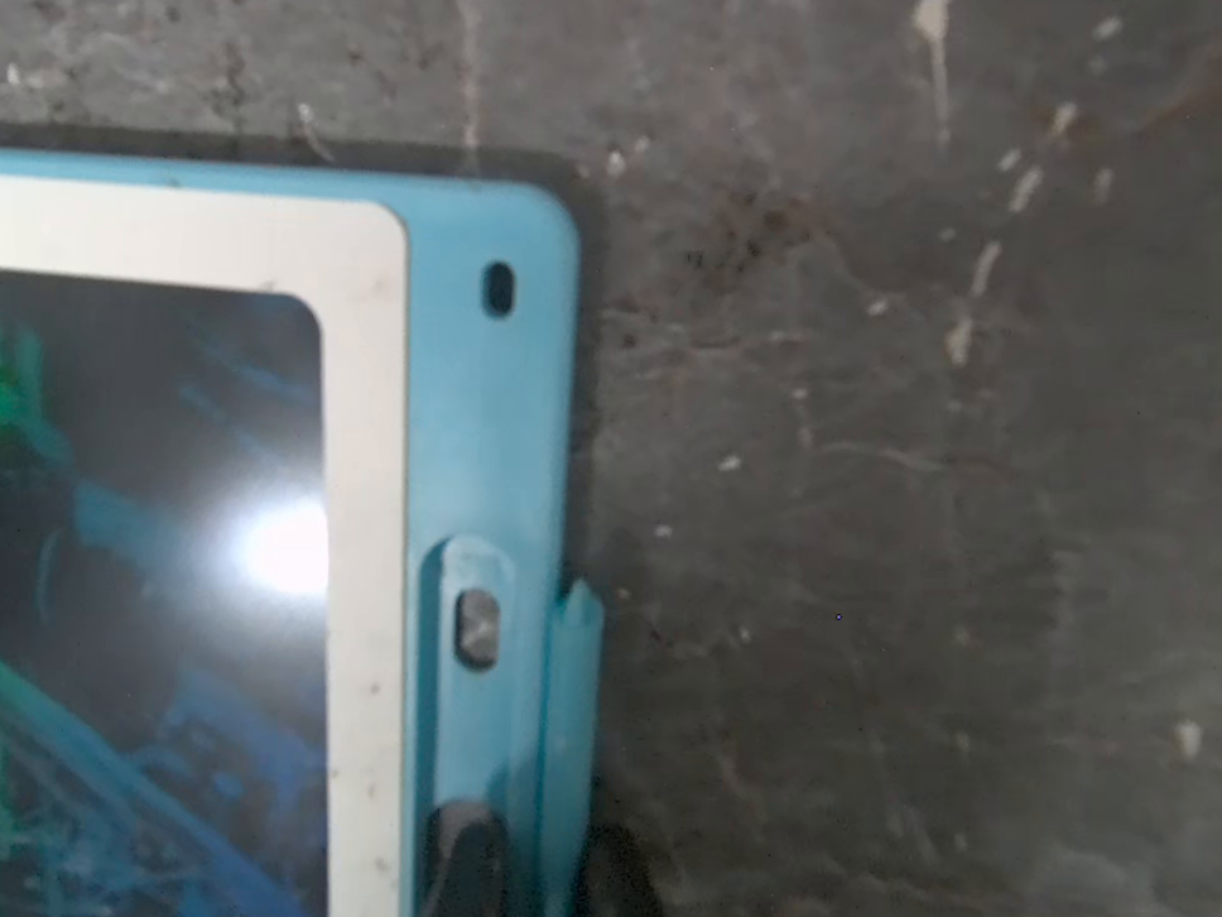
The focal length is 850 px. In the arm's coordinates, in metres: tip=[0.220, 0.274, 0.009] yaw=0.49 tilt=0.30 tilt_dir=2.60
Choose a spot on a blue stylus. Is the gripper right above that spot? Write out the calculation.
Blue stylus: at (566, 709)
Going straight down, the gripper lands at: (572, 863)
Error right in the picture ~ 0.000 m
Error up in the picture ~ 0.019 m
Picture right, in the arm's axes = (cos(yaw), sin(yaw)) = (cos(0.49), sin(0.49)) = (0.882, 0.471)
Picture up, in the arm's axes = (-sin(yaw), cos(yaw)) = (-0.471, 0.882)
Move = error right * picture right + error up * picture up = 0.000 * (0.882, 0.471) + 0.019 * (-0.471, 0.882) = (-0.009, 0.017) m
Target = tip + move = (0.220, 0.274) + (-0.009, 0.017) = (0.211, 0.291) m
Length of the move = sqrt((-0.009)**2 + 0.017**2) = 0.019 m
Lined up (within 0.02 m)? 0.019 < 0.02, so yes
